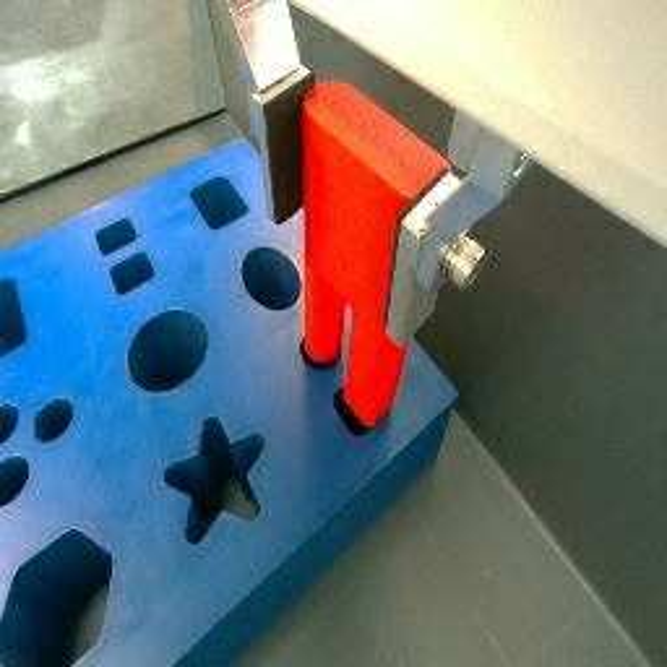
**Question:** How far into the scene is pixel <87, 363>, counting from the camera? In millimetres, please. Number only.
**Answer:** 215

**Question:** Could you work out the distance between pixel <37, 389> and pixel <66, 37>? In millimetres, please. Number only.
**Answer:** 308

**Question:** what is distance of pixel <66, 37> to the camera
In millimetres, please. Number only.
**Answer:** 383

